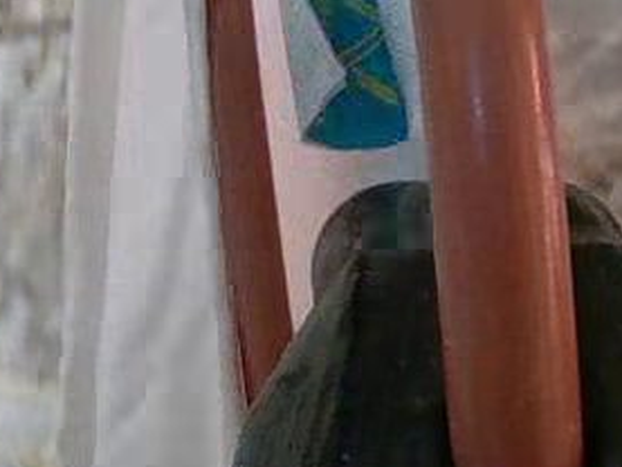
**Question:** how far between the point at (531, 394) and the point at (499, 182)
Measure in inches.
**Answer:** Approx. 0.5 inches

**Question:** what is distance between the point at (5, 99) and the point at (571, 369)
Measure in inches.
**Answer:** Approx. 43.4 inches

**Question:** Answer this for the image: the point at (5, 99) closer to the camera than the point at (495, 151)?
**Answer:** Nope

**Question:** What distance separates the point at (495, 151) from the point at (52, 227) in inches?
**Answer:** Approx. 38.5 inches

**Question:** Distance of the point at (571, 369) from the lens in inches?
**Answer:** Approx. 2.3 inches

